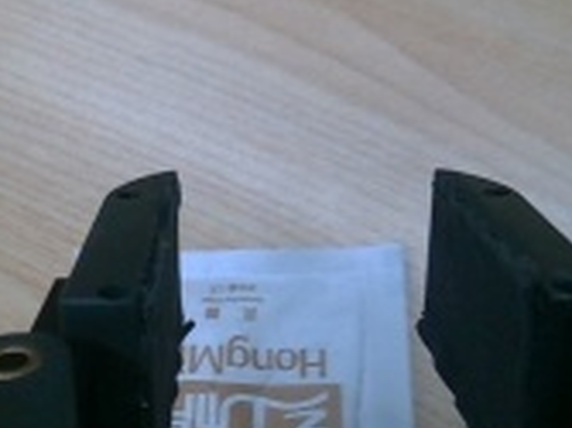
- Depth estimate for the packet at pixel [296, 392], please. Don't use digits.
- Fifteen centimetres
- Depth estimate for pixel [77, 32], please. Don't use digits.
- Nineteen centimetres
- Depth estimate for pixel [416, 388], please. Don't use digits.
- Fifteen centimetres
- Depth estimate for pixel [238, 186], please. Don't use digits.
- Seventeen centimetres
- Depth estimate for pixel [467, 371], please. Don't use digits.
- Nine centimetres
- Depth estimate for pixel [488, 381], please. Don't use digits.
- Eight centimetres
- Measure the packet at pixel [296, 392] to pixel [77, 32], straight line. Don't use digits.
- Eleven centimetres
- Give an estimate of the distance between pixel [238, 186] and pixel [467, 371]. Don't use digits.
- Nine centimetres
